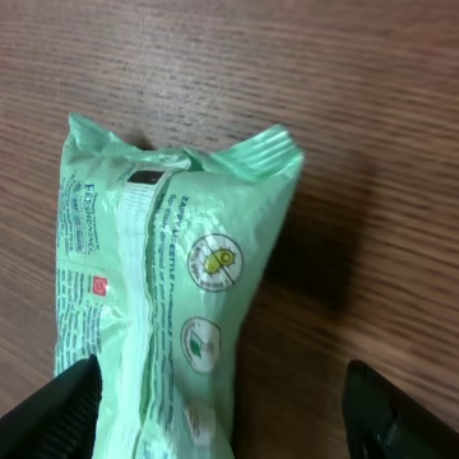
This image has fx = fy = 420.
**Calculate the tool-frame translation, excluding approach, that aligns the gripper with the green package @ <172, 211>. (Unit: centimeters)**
left: 1.1 centimeters and up: 3.5 centimeters

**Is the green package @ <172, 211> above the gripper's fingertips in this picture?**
yes

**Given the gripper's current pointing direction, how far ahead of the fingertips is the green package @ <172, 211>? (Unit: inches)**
0.6 inches

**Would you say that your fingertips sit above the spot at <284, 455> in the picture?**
yes

